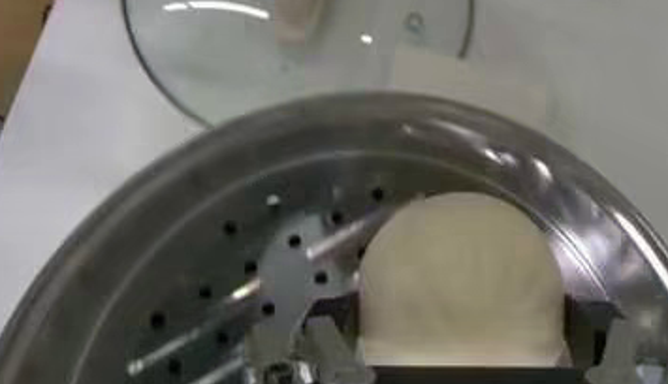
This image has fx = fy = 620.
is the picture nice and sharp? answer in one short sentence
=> no, it looks a bit soft and blurry.
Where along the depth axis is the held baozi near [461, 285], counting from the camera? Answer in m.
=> About 0.221m from the camera.
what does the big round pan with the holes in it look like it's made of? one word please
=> metal
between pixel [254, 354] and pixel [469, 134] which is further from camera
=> The farther one is pixel [469, 134].
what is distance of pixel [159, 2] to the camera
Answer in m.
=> Approximately 0.514m.
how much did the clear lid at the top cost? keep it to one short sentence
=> i can't tell what the lid cost from a photo.
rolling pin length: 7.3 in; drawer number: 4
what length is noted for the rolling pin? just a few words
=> 7.3 in
